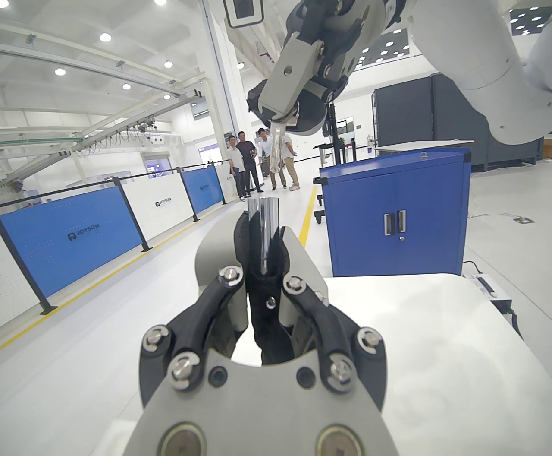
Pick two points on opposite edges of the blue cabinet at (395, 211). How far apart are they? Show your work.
Actual span ≈ 62.9 cm
Endpoints: (325, 213), (467, 210)
Span in the image = √((467 - 325)² + (213 - 210)²) = 142 px
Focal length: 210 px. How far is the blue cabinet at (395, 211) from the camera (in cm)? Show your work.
Depth = focal length × actual span / span in the image = 210 × 62.9 / 142 = 93.0 cm
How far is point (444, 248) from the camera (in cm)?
96.5
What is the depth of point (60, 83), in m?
3.465
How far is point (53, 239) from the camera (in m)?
2.180
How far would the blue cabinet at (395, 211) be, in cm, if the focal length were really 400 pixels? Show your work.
Depth = focal length × actual span / span in the image = 400 × 62.9 / 142 = 177.2 cm
